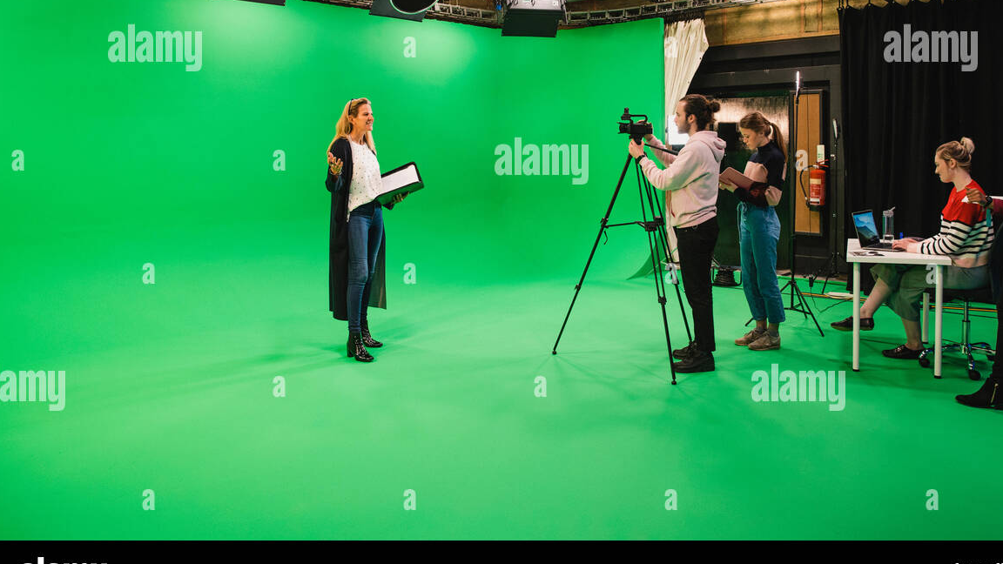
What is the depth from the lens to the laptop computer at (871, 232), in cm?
426.6
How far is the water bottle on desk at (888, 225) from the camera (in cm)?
462.9
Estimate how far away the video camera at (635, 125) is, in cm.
413.7
